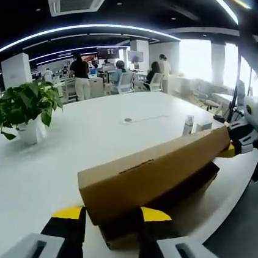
Query: the depth at the potted plant seen at column 24, row 111?
A) 10.5 cm B) 37.6 cm C) 5.6 cm D) 19.9 cm
Result: B) 37.6 cm
Query: please estimate depth for the shoe box seen at column 155, row 178
A) 6.4 cm B) 3.4 cm C) 12.2 cm
Result: C) 12.2 cm
Query: Can you tell me which is farther away, point column 25, row 113 or point column 211, row 195?
A) point column 25, row 113 B) point column 211, row 195
Result: A) point column 25, row 113
Query: Less than 70 cm from the camera: is that where the white table seen at column 2, row 172 is?
A) Yes B) No
Result: A) Yes
Query: What's farther from the viewpoint: point column 205, row 224 or point column 77, row 79?
A) point column 205, row 224 B) point column 77, row 79
Result: B) point column 77, row 79
Query: between point column 24, row 230 and point column 50, row 71 which is further from camera
A) point column 24, row 230 B) point column 50, row 71
Result: B) point column 50, row 71
Query: I'd like the distance from the camera to point column 74, row 128.
A) 85.7 cm B) 173.1 cm C) 121.8 cm D) 60.3 cm
Result: D) 60.3 cm
